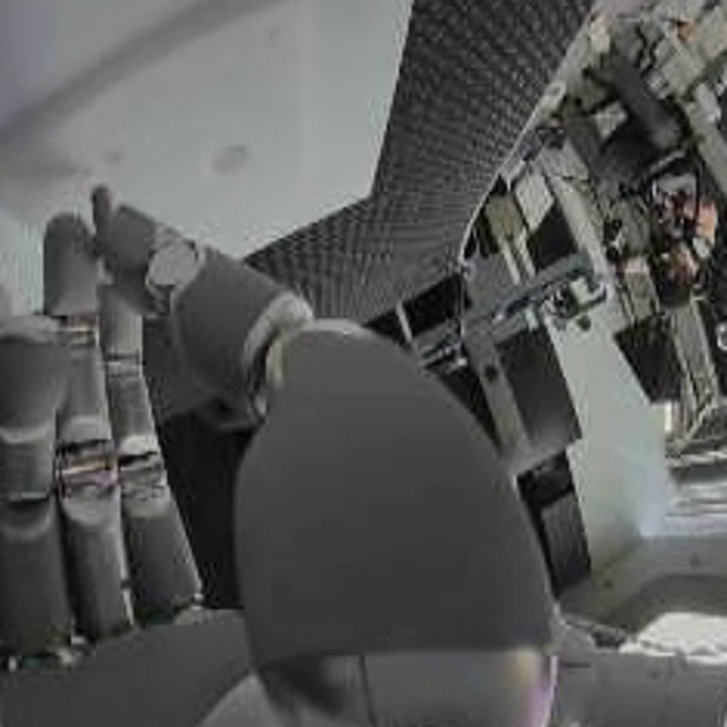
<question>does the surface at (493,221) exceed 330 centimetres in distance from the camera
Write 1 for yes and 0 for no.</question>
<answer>0</answer>
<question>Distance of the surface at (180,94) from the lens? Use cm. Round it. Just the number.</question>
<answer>11</answer>
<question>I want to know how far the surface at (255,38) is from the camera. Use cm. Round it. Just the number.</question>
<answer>12</answer>
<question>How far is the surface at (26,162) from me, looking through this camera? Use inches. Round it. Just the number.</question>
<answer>4</answer>
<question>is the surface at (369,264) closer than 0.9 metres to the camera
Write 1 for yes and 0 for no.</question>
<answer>1</answer>
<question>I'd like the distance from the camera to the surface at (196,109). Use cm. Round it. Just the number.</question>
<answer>12</answer>
